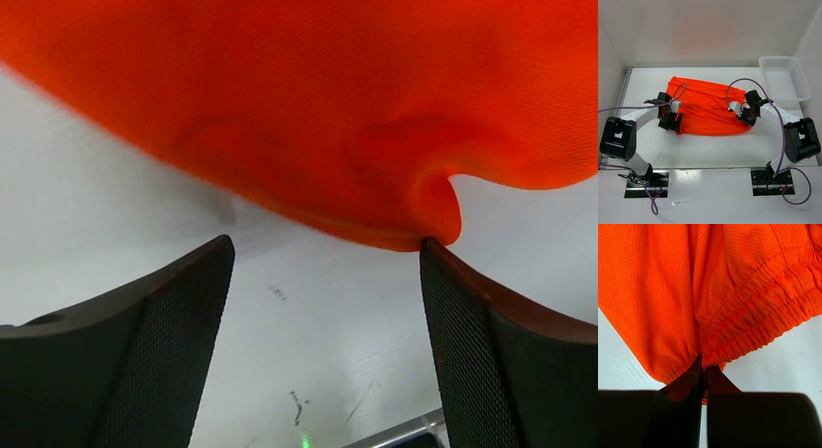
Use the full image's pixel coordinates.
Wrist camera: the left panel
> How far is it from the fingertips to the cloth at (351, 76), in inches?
2.3
